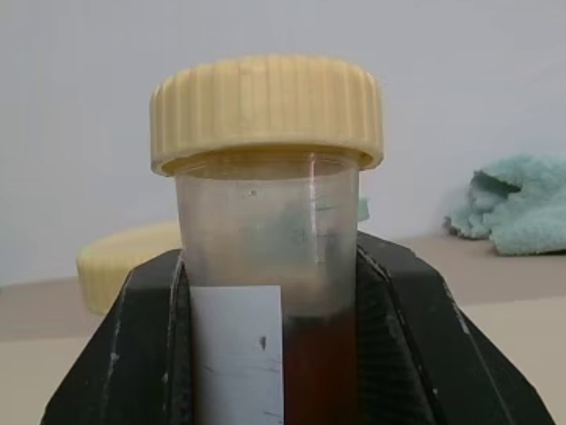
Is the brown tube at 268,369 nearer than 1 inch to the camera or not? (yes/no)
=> no
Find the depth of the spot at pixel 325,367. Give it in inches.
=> 3.1 inches
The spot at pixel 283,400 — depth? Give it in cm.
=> 7.7 centimetres
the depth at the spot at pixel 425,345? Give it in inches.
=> 2.6 inches
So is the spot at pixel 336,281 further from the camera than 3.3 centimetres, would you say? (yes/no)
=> yes
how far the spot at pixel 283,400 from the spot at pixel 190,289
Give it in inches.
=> 0.7 inches
